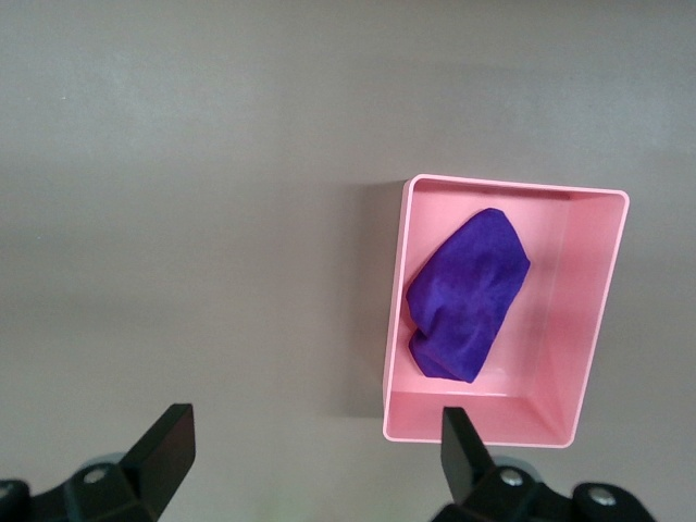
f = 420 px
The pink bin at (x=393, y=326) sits 51 cm from the camera.
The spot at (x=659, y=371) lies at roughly 61 cm from the camera.
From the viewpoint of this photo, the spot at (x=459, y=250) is 55 cm away.
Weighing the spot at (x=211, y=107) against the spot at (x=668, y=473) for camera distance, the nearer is the spot at (x=211, y=107).
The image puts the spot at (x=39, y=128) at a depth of 51 cm.
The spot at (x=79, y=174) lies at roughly 52 cm from the camera.
